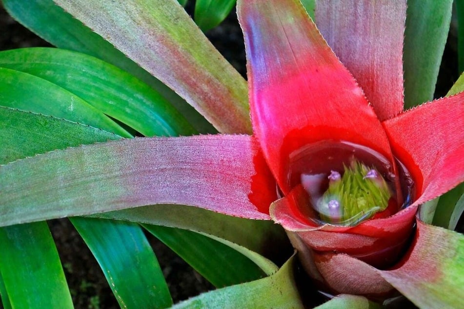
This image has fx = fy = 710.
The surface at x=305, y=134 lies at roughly 366 mm from the camera.
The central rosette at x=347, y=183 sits 367 mm from the camera.
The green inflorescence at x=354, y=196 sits 363 mm from the camera.
